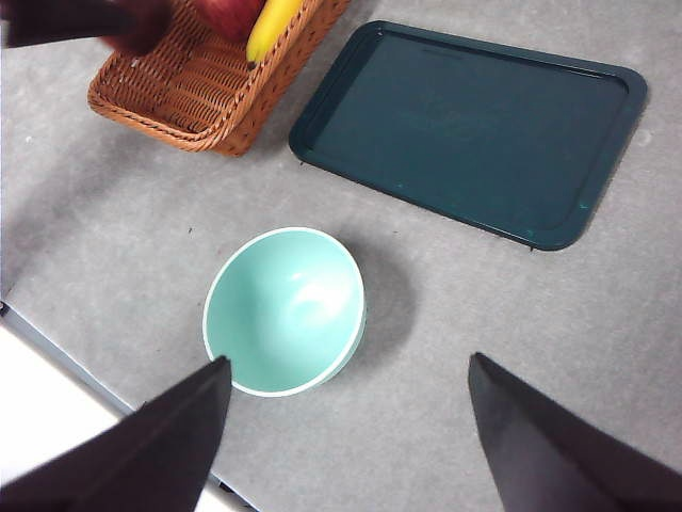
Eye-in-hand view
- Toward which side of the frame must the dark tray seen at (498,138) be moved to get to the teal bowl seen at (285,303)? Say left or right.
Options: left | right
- left
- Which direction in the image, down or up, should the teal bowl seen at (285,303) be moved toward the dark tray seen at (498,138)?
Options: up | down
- up
